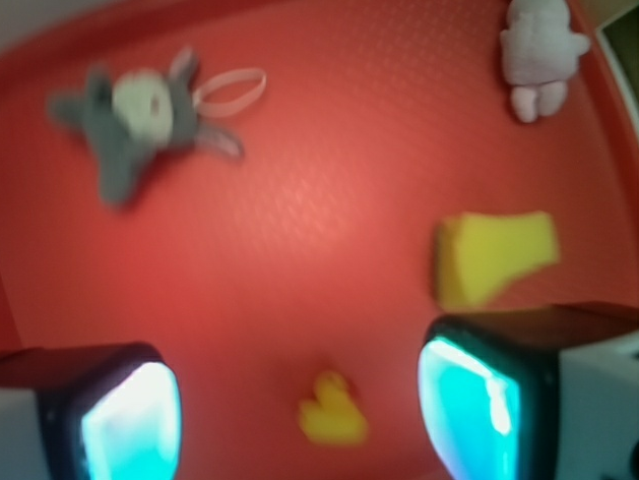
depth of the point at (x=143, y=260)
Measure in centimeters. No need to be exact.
About 18cm
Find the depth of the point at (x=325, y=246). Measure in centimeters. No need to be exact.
About 19cm
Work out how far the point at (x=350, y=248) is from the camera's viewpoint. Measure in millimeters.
About 194mm
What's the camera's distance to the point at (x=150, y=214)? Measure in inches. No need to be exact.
About 7in
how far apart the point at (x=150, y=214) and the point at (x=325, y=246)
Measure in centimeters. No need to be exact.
About 10cm
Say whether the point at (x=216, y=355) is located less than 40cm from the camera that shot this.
Yep
